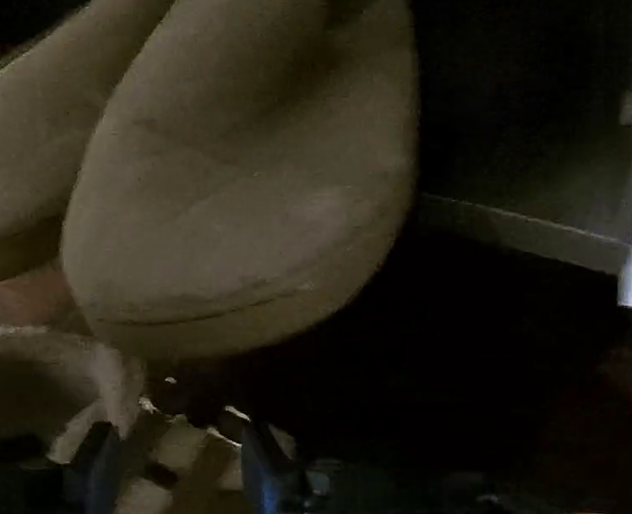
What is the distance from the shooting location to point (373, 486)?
8.8 cm

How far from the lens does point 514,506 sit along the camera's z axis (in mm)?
84

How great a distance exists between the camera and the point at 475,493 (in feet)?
0.281

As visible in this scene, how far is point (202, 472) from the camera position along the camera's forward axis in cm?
23.3

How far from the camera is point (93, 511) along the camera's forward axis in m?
0.087

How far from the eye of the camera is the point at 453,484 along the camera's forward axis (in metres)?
0.089
